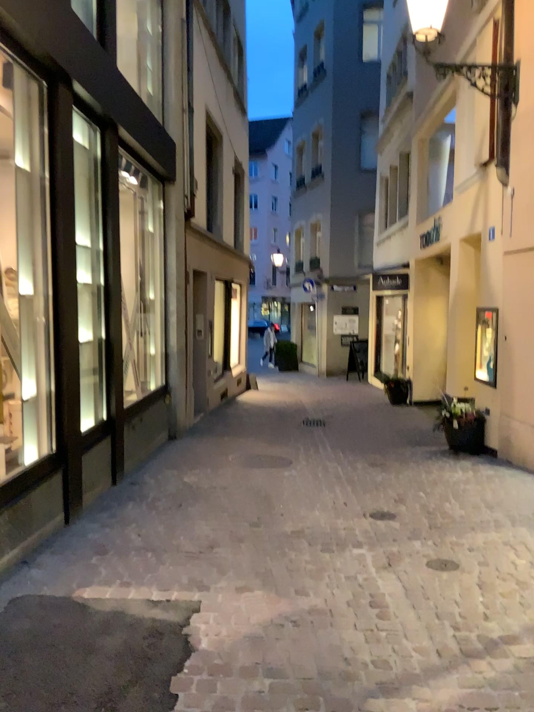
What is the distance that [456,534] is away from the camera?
13.0 ft

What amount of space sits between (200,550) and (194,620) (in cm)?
86

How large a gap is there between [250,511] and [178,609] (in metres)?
1.54

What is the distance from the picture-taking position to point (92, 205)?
4707mm

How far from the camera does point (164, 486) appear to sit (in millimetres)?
4926

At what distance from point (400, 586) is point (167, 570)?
129 cm

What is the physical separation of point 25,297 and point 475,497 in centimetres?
358

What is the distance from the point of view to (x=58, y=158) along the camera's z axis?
153 inches

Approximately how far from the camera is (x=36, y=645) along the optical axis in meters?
2.49

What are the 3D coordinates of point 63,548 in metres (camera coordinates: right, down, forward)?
(-1.22, 1.21, 3.58)

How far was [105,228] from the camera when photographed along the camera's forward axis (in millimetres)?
4996

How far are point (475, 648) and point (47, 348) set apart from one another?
3028mm

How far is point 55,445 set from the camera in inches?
158

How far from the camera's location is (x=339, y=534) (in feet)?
13.0

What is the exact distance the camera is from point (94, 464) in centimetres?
480

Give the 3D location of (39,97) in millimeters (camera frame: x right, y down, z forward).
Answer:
(-1440, -1591, 3740)

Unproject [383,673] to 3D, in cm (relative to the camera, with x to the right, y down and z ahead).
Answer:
(46, 127, 231)
